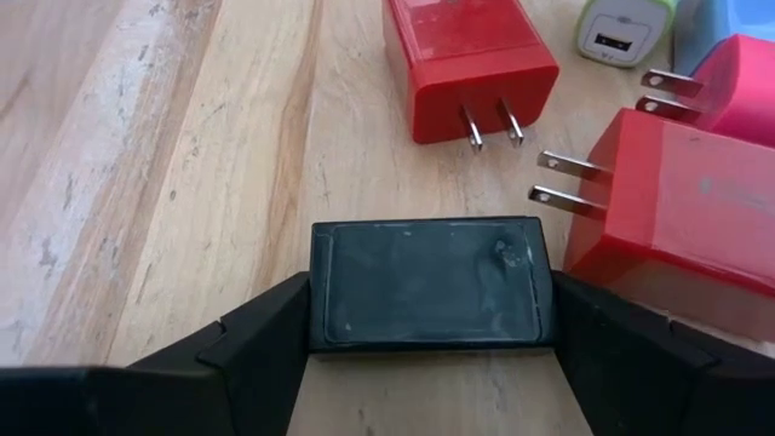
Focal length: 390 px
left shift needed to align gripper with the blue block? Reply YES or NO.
NO.
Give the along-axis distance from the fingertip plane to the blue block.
Approximately 1.9 inches.
